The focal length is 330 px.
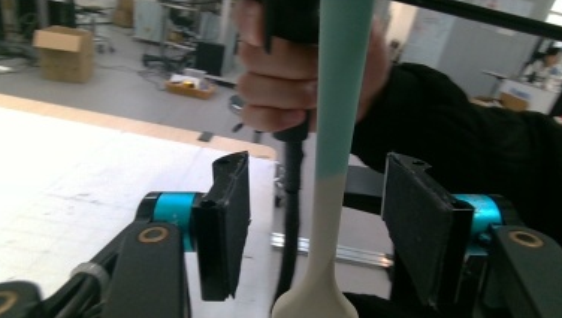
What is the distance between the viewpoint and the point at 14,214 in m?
0.308

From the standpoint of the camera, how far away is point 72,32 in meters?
2.547

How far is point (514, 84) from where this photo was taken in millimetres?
2959

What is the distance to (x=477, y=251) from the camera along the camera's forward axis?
0.074m

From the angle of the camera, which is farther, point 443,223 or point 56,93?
point 56,93

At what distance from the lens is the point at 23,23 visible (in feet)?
9.378

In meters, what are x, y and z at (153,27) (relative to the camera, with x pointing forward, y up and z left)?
(3.766, 1.519, 1.474)

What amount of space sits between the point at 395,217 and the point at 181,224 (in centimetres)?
6.4

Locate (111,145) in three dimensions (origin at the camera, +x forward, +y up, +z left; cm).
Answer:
(46.8, 1.9, 24.3)

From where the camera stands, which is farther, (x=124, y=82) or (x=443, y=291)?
(x=124, y=82)

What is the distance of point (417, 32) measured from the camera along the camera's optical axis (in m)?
3.587

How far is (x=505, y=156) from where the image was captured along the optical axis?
0.254 metres

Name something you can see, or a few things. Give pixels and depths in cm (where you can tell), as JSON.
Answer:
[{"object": "teal-and-cream spatula", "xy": [335, 169]}, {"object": "white table", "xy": [59, 178], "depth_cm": 37.3}]

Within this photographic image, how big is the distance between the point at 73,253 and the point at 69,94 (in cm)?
251.4

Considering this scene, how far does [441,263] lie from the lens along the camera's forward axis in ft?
0.243

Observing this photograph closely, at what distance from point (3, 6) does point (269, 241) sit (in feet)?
11.720

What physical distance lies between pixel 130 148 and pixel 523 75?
3.845m

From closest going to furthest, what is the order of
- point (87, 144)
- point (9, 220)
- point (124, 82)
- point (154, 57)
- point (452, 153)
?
1. point (452, 153)
2. point (9, 220)
3. point (87, 144)
4. point (124, 82)
5. point (154, 57)
